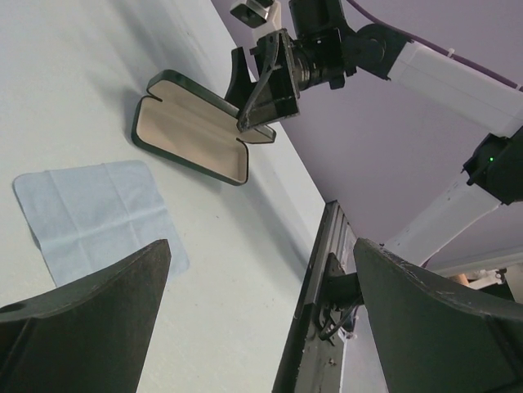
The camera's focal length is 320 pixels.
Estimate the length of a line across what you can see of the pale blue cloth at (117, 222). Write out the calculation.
Real span ≈ 13.5 cm
Opposite edges: (33, 233), (169, 216)
Apparent span = √((169 - 33)² + (233 - 216)²) = 137 px
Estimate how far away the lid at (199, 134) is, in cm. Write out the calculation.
Real span ≈ 9.5 cm
Opposite edges: (184, 164), (219, 97)
Apparent span = √((219 - 184)² + (164 - 97)²) = 76 px
Depth = focal length · real span / apparent span = 320 · 9.5 / 76 = 40.0 cm
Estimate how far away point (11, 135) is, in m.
0.253
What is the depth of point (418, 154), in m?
0.756
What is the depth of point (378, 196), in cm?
83.9
